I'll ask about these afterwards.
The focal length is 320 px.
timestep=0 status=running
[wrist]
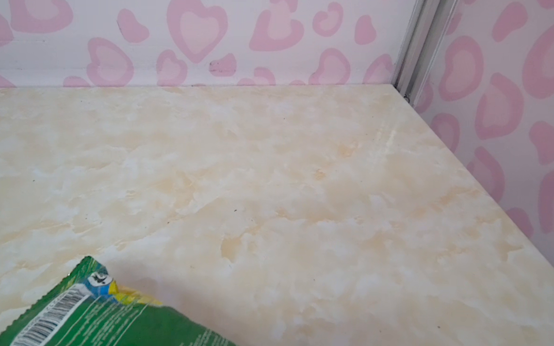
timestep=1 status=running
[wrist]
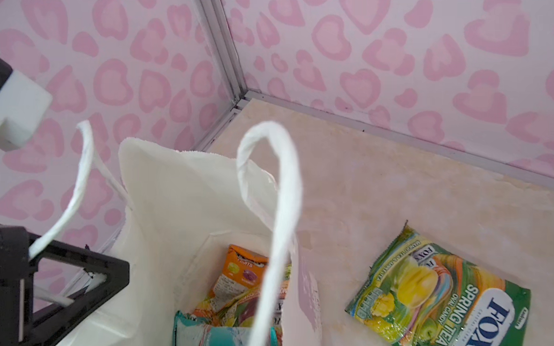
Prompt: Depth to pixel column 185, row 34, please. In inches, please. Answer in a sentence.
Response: It's roughly 23.8 in from the lens.

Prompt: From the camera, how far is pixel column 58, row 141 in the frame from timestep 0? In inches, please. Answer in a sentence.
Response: It's roughly 11.7 in from the lens.

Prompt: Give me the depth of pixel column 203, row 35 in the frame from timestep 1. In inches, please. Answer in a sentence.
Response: I'd estimate 25.1 in.

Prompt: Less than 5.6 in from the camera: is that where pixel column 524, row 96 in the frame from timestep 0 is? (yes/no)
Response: No

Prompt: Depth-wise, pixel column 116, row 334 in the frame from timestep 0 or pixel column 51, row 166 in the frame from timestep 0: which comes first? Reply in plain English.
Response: Looks like pixel column 116, row 334 in the frame from timestep 0.

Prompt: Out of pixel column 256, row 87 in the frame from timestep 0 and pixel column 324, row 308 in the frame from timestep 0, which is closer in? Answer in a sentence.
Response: It looks like pixel column 324, row 308 in the frame from timestep 0 is nearer.

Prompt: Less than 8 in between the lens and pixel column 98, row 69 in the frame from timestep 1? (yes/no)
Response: No

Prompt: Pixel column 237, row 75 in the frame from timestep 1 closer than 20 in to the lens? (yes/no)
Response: No

